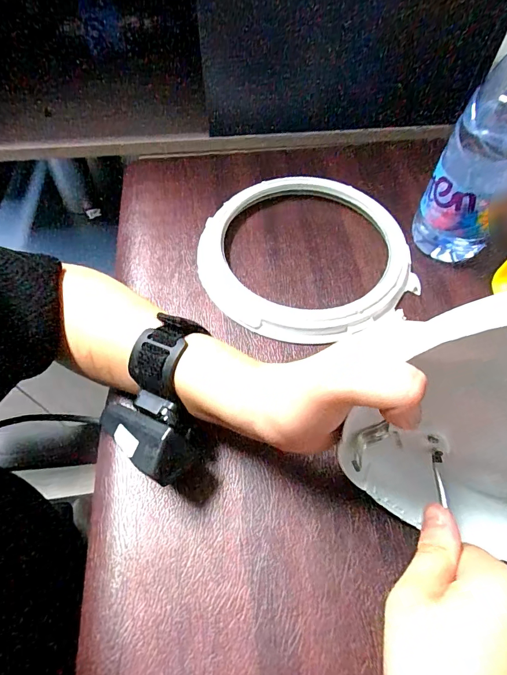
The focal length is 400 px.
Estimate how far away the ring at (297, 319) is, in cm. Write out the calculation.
Endpoints: (196, 260), (411, 260)
Actual span ≈ 20.9 cm
Apparent span = 411 - 196 = 215 px
Distance from the camera = focal length * actual span / apparent span = 400 * 20.9 / 215 = 38.9 cm
